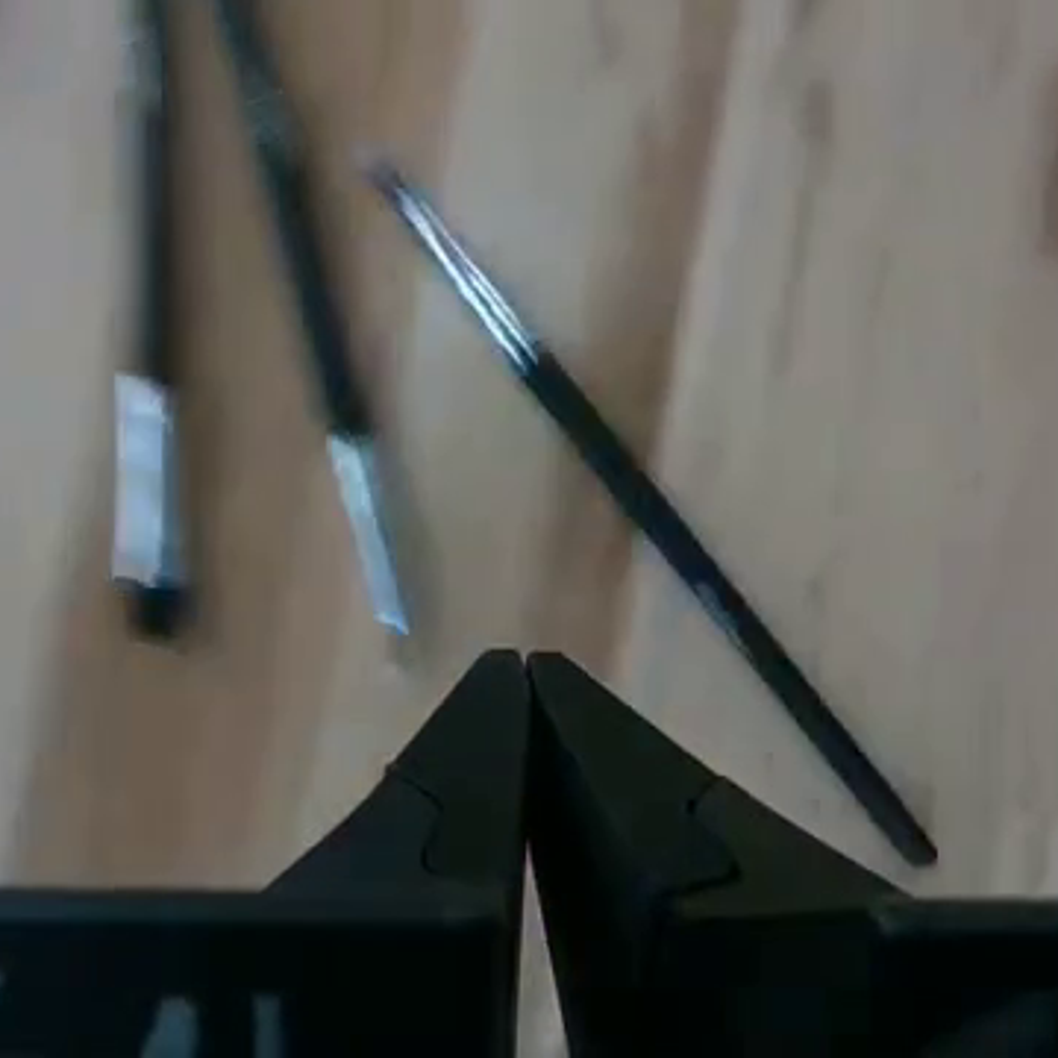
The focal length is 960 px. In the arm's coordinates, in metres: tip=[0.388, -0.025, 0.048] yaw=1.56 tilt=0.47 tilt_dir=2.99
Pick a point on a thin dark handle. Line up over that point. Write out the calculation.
Thin dark handle: at (609, 459)
Spot straight below the gripper: (496, 687)
Gap right in the picture ≈ 0.019 m
Gap up in the picture ≈ 0.036 m
Picture right, in the arm's axes = (cos(yaw), sin(yaw)) = (cos(1.56), sin(1.56)) = (0.011, 1.000)
Picture up, in the arm's axes = (-sin(yaw), cos(yaw)) = (-1.000, 0.011)
Move = gap right × picture right + gap up × picture up = 0.019 × (0.011, 1.000) + 0.036 × (-1.000, 0.011) = (-0.036, 0.019) m
Target = tip + move = (0.388, -0.025) + (-0.036, 0.019) = (0.352, -0.006) m
Length of the move = √((-0.036)² + 0.019²) = 0.041 m
Lined up before the move (within 0.02 m)? 0.041 ≥ 0.02, so no
